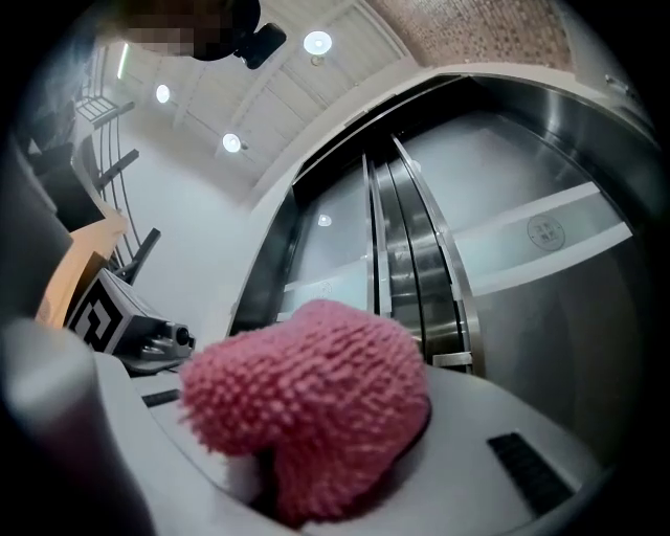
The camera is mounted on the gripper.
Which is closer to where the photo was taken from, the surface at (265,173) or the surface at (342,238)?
The surface at (342,238)
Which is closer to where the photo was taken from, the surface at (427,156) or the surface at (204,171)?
The surface at (427,156)
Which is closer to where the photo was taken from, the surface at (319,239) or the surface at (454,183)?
The surface at (454,183)
